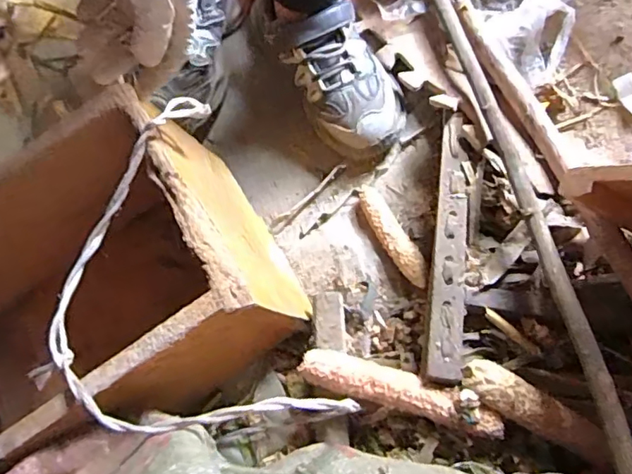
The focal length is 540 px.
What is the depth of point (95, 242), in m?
0.37
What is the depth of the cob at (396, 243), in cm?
58.1
